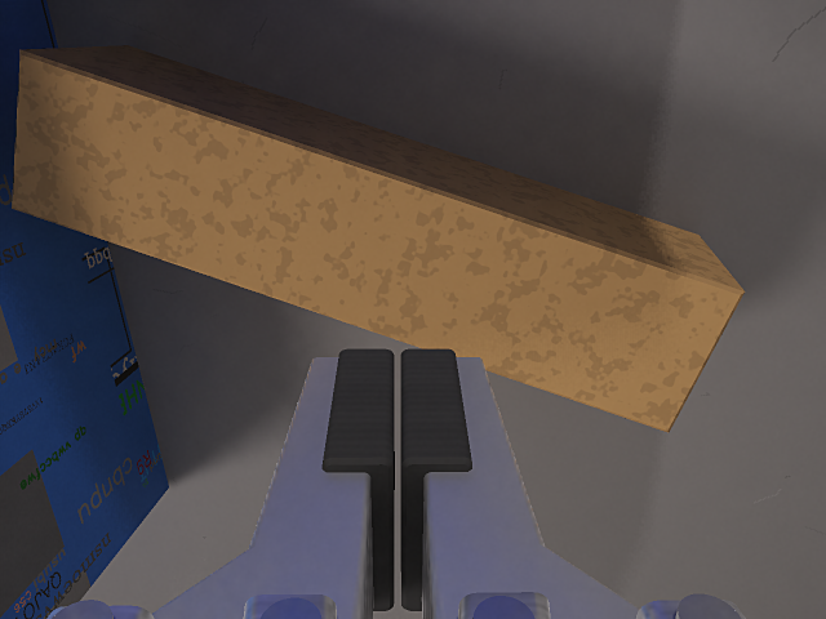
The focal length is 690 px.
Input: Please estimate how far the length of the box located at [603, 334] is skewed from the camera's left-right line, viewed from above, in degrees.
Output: 17°
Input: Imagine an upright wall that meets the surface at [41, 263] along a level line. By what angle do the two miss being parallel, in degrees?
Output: 0°
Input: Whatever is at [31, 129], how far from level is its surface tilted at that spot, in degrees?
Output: 0°
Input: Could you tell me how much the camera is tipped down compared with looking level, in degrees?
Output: 66°
